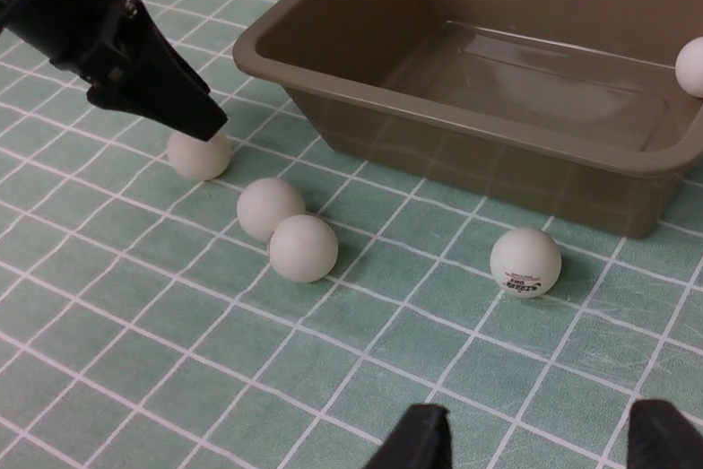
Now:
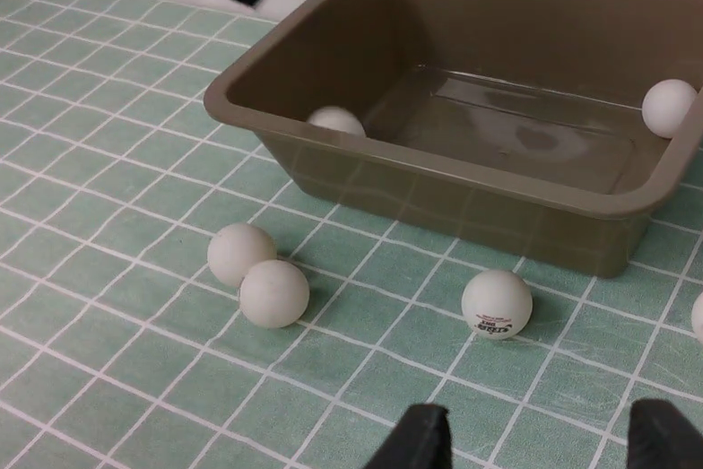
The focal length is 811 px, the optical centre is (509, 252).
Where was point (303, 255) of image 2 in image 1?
[331, 210]
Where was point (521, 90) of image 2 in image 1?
[551, 47]
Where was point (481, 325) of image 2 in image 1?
[510, 284]
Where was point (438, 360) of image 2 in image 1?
[466, 317]
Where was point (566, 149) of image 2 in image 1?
[596, 108]
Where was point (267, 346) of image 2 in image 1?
[297, 300]
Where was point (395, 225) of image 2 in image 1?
[423, 182]
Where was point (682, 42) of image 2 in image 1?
out of view
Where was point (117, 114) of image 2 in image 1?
hidden
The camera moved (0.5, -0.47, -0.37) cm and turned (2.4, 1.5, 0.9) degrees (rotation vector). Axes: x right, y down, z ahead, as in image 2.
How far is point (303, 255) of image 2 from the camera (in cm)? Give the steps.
Match in image 1: (331, 210)
Lens distortion: small
Without the rotation = (331, 210) rotated by (-2.4, -1.5, -0.9) degrees = (308, 247)
Disparity in y = 247 - 255 = -8 px, too small to triangulate
Depth by eye ~ 53.4 cm
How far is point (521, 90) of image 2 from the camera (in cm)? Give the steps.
Match in image 1: (551, 47)
Lens distortion: small
Without the rotation = (551, 47) rotated by (-2.4, -1.5, -0.9) degrees = (527, 83)
Disparity in y = 83 - 90 = -7 px, too small to triangulate
Depth by eye ~ 63.8 cm
